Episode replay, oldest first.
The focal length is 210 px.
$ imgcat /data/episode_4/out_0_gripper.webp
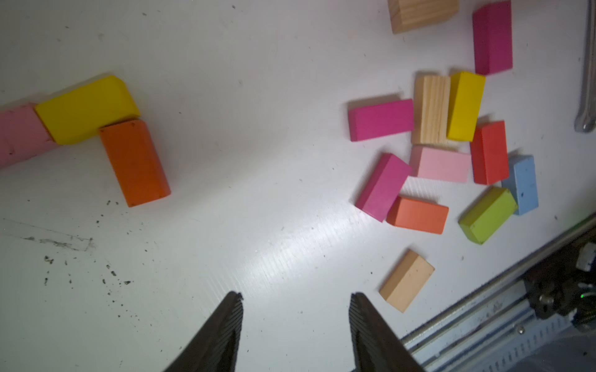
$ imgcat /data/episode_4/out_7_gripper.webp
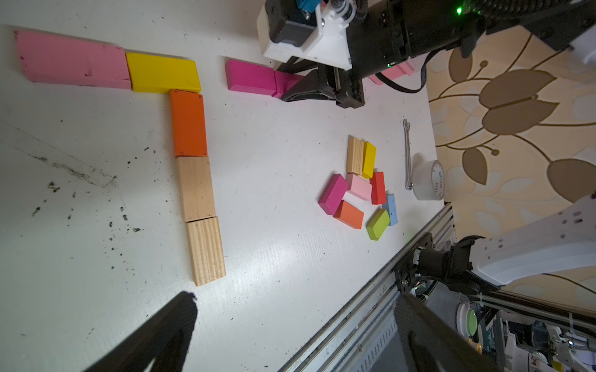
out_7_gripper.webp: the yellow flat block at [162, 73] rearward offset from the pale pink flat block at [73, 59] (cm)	3.6
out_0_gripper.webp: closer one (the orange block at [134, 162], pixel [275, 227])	orange block at [134, 162]
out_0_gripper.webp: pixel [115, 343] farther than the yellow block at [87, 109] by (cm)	4.1
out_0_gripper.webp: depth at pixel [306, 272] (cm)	21.7
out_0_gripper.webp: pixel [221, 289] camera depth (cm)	20.3
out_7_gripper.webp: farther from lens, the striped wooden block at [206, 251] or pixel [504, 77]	pixel [504, 77]
